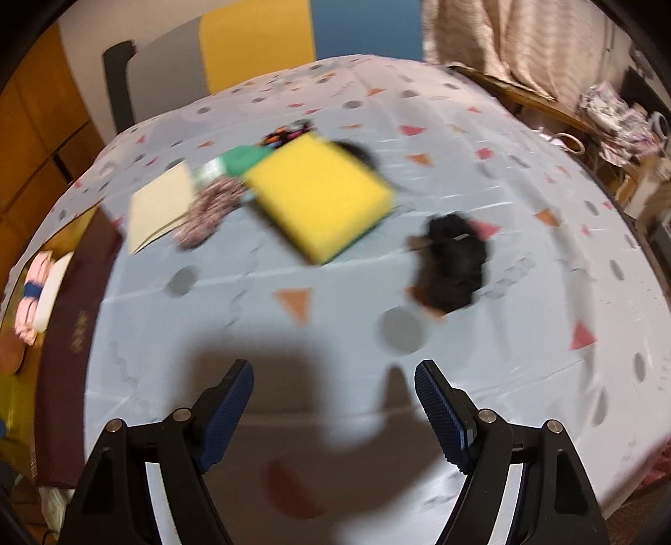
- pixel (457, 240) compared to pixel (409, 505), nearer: Pixel (409, 505).
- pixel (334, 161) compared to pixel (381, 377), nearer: Pixel (381, 377).
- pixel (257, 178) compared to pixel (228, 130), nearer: Pixel (257, 178).
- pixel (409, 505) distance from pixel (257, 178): 242 millimetres.
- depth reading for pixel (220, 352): 150 millimetres.
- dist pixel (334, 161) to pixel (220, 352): 157 millimetres.
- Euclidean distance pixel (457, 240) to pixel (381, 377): 99 millimetres.
